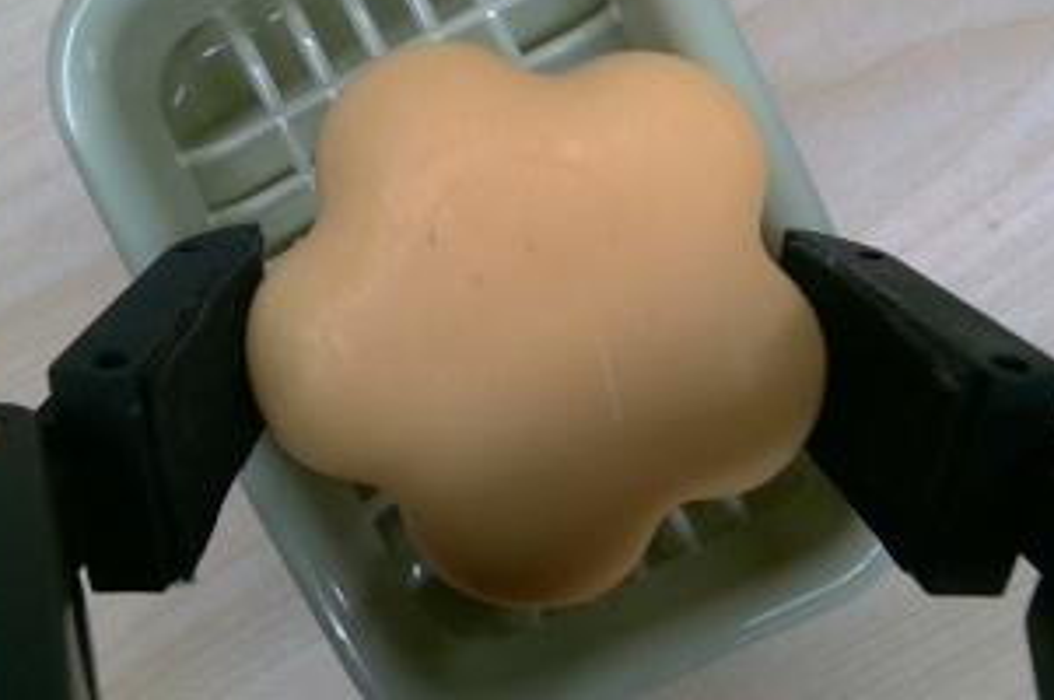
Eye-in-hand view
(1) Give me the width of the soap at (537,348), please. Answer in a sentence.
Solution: The width of the soap at (537,348) is 2.4 inches.
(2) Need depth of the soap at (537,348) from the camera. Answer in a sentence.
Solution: The soap at (537,348) appears at a camera distance of 3.0 inches.
